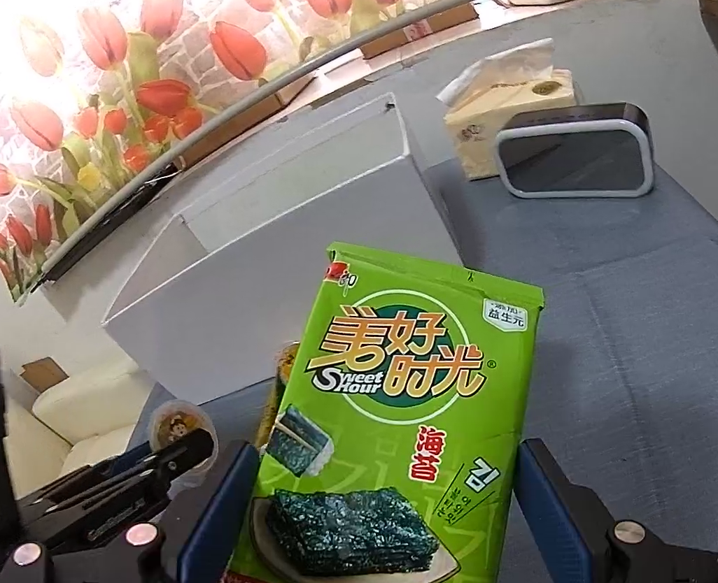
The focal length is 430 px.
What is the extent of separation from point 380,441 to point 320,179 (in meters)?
0.388

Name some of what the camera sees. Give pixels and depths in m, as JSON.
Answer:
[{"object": "white box", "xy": [278, 271], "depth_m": 0.289}, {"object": "black clock", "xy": [572, 149], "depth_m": 0.305}, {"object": "tissue box", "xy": [509, 110], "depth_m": 0.366}, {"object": "blue cloth", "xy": [705, 411], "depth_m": 0.156}, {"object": "green seaweed snack bag", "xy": [390, 446], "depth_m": 0.109}]

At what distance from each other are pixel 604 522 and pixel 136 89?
70.2 centimetres

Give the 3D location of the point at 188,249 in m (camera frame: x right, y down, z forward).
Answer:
(-0.203, -0.052, 0.485)

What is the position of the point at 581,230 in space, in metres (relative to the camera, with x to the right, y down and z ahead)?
(0.171, -0.051, 0.300)

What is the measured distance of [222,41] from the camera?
1.652 ft

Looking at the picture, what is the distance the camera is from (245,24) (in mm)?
490

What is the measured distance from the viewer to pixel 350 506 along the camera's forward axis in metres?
0.100

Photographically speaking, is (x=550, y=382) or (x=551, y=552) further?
(x=550, y=382)

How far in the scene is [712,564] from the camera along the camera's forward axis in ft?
0.169

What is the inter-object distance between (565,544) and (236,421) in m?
0.306

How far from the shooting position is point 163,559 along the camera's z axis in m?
0.065

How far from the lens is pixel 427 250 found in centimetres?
27.9

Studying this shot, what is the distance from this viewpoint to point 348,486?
0.103 meters

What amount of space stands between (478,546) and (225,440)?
27.4 centimetres

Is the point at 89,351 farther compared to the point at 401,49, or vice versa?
the point at 89,351

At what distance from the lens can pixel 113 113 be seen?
55.4 cm

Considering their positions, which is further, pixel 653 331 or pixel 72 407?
pixel 72 407
